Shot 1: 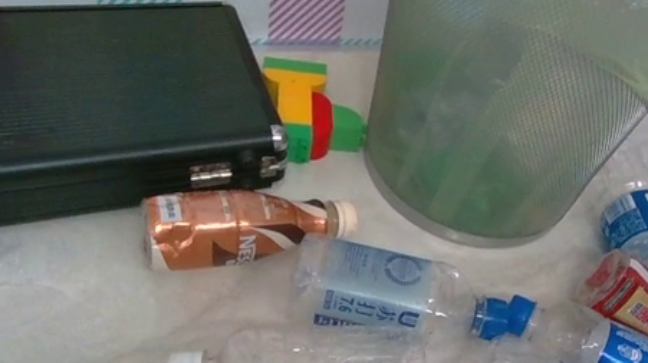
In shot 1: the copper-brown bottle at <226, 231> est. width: 5.1 cm
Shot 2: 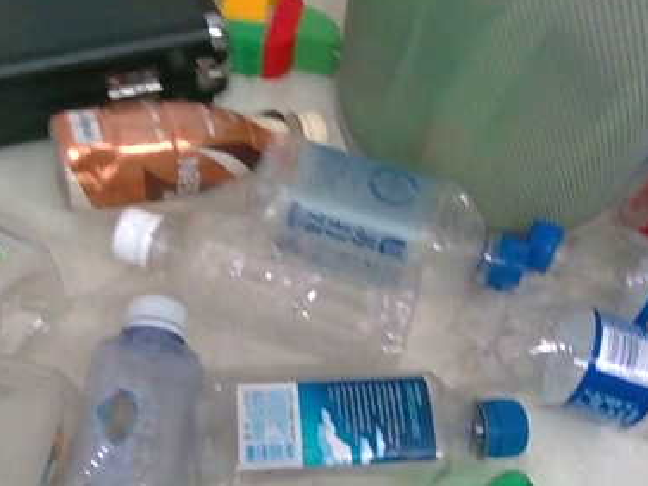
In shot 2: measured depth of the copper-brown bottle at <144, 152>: 37.0 cm
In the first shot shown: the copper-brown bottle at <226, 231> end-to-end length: 16.3 cm
